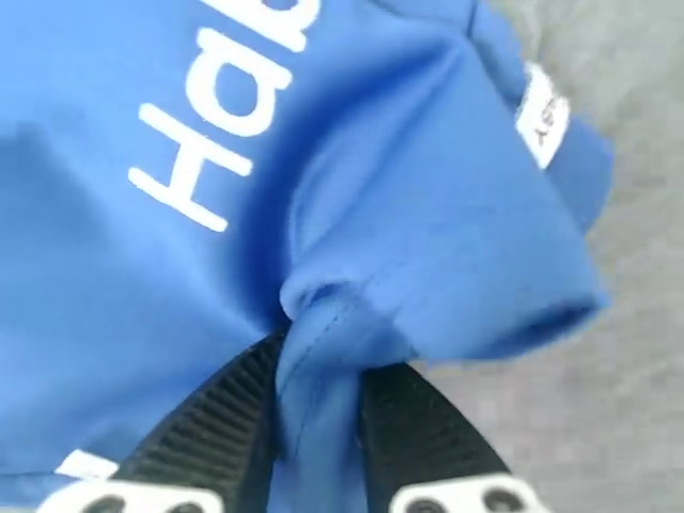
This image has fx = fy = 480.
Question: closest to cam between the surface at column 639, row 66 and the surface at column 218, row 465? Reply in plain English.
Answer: That would be the surface at column 218, row 465.

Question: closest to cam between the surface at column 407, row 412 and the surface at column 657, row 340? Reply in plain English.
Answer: That would be the surface at column 407, row 412.

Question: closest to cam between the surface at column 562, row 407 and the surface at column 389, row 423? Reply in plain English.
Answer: That would be the surface at column 389, row 423.

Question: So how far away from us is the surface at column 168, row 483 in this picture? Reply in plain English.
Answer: Its depth is about 80 mm.

